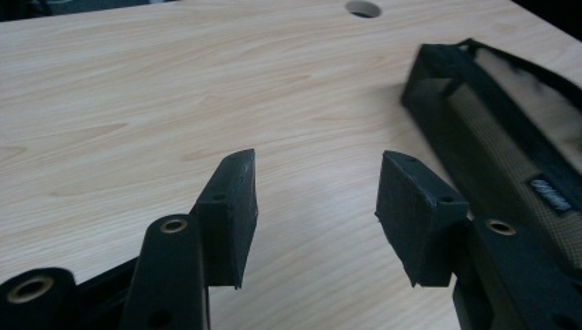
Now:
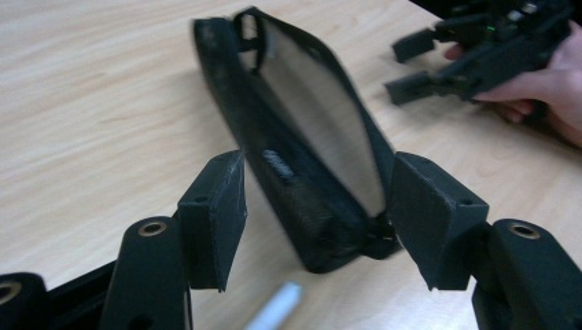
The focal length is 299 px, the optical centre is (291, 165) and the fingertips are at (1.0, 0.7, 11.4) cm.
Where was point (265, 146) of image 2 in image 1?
[534, 174]
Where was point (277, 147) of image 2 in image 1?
[548, 176]
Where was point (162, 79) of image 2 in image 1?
[359, 89]
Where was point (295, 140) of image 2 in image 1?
[566, 167]
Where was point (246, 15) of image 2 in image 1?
[463, 45]
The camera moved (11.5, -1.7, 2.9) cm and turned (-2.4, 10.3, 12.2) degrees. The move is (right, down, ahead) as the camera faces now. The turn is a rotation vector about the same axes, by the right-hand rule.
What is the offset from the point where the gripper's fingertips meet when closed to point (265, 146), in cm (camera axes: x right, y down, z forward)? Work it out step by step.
Same point in image 1: (534, 174)
Lens distortion: small
Corrected for the turn = (534, 174) rotated by (2.4, -10.3, -12.2) degrees = (452, 121)
Shift in x = 452 - 265 = 187 px
Pixels from centre = 452 - 291 = 161 px
Depth = (focal length * move right - pixels from centre * move ahead) / shift = (299 * 11.5 - 161 * 2.9) / 187 = (3438.5 - 466.9) / 187 = 2971.6 / 187 = 15.9 cm
Right of the camera = (x - centre x) * depth / focal length = (265 - 291) * 15.9 / 299 = -1.4 cm
Down from the camera = (y - centre y) * depth / focal length = (146 - 165) * 15.9 / 299 = -1.0 cm
Offset = (right, down, depth) - fingertips = (-1.4, -1.0, 15.9) - (1.0, 0.7, 11.4) = (-2.4, -1.7, 4.5) cm
Between the fingers? no
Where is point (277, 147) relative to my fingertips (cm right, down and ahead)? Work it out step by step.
Same point in image 1: (548, 176)
Lens distortion: small
Corrected for the turn = (548, 176) rotated by (2.4, -10.3, -12.2) degrees = (463, 120)
Shift in x = 463 - 277 = 186 px
Pixels from centre = 463 - 291 = 172 px
Depth = (focal length * move right - pixels from centre * move ahead) / shift = (299 * 11.5 - 172 * 2.9) / 186 = (3438.5 - 498.8) / 186 = 2939.7 / 186 = 15.8 cm
Right of the camera = (x - centre x) * depth / focal length = (277 - 291) * 15.8 / 299 = -0.7 cm
Down from the camera = (y - centre y) * depth / focal length = (147 - 165) * 15.8 / 299 = -1.0 cm
Offset = (right, down, depth) - fingertips = (-0.7, -1.0, 15.8) - (1.0, 0.7, 11.4) = (-1.7, -1.7, 4.4) cm
Between the fingers? no
